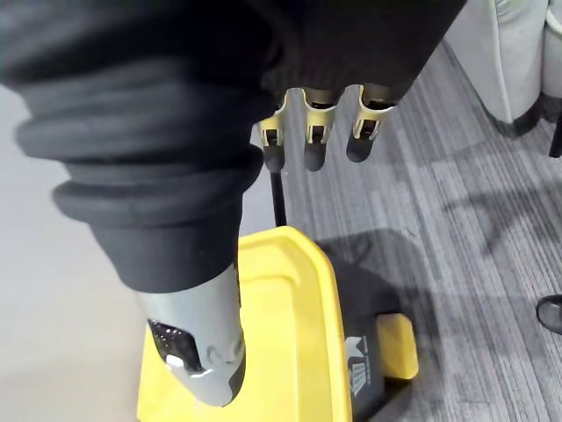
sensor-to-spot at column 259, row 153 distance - 2.4 inches
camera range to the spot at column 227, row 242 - 2.4 inches
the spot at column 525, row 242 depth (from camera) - 19.0 inches
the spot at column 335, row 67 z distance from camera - 2.6 inches
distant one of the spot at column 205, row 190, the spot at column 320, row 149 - the spot at column 320, row 149
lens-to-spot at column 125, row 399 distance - 15.7 inches
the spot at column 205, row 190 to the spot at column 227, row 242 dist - 0.6 inches
